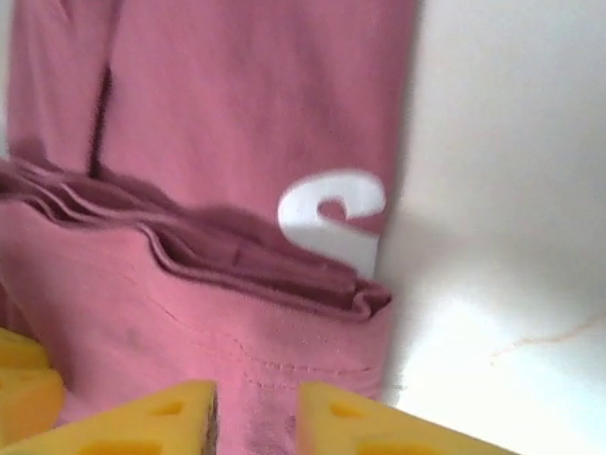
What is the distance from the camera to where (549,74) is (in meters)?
0.114

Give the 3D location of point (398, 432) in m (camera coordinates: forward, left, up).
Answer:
(0.074, -0.013, -0.028)

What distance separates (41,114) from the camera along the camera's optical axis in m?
0.178

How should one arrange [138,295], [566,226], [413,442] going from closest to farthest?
1. [413,442]
2. [566,226]
3. [138,295]

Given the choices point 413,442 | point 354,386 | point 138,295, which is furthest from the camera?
point 138,295

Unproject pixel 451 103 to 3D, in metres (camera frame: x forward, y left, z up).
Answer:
(0.124, -0.034, 0.028)

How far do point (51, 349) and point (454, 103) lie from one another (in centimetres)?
15.9

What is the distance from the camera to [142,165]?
0.537 feet

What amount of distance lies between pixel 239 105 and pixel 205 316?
6.1 cm

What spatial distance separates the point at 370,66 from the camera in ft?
0.424

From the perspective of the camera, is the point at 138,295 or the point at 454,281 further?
the point at 138,295

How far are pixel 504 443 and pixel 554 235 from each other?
0.049 metres

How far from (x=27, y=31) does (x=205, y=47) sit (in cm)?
7.8

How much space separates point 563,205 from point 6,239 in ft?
0.568

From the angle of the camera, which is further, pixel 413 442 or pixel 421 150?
pixel 421 150

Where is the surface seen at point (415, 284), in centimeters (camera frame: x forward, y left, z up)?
(13.3, -2.7, -1.4)

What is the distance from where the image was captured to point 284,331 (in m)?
0.142

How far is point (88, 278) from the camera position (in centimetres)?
17.4

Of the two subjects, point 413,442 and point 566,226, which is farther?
point 566,226

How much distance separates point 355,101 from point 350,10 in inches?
0.88

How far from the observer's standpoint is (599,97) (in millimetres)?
110

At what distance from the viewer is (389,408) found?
82 millimetres

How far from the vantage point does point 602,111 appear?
0.110 metres
